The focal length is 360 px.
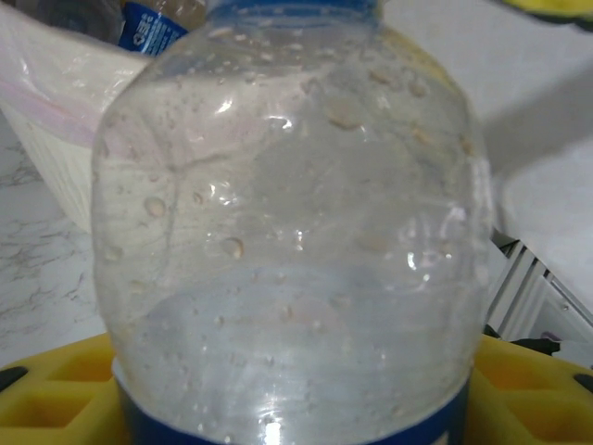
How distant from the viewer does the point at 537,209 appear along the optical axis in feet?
2.065

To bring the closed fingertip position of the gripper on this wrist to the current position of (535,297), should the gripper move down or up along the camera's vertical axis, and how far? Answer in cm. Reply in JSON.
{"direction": "down", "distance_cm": 10.5}

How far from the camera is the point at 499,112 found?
0.585 meters

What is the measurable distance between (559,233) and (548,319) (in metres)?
0.152

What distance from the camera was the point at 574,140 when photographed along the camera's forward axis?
0.537 meters

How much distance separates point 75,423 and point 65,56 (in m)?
0.160

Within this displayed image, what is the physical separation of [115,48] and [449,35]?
56.8 cm

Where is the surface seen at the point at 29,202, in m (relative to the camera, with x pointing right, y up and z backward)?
(-0.296, 0.020, -0.399)

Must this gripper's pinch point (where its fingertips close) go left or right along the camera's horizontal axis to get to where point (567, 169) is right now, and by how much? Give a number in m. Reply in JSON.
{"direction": "right", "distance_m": 0.428}

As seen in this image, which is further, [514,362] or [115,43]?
[115,43]

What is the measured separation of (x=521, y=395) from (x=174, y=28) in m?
0.267

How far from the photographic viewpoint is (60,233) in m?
0.398

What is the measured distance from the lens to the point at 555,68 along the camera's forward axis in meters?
0.507

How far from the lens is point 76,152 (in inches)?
9.43

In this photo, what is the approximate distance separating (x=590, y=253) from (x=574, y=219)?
0.232ft

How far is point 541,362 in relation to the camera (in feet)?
0.222

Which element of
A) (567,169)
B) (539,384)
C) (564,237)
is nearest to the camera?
(539,384)

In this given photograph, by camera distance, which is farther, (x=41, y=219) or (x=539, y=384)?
(x=41, y=219)

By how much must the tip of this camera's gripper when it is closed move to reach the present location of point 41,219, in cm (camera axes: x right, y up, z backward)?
(-28.1, 3.2, -30.1)

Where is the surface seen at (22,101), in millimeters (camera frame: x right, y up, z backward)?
(-148, 65, -194)

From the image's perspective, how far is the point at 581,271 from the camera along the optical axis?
64.0cm

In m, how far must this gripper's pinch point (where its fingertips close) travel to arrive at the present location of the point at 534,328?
0.666

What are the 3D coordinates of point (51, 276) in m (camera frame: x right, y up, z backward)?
(-0.256, -0.059, -0.377)

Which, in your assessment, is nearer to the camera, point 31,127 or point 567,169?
point 31,127

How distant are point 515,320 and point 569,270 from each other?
0.164 metres

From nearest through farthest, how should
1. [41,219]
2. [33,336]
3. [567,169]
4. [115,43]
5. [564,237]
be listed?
[115,43] → [33,336] → [41,219] → [567,169] → [564,237]

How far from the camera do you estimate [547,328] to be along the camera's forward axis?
61.7cm
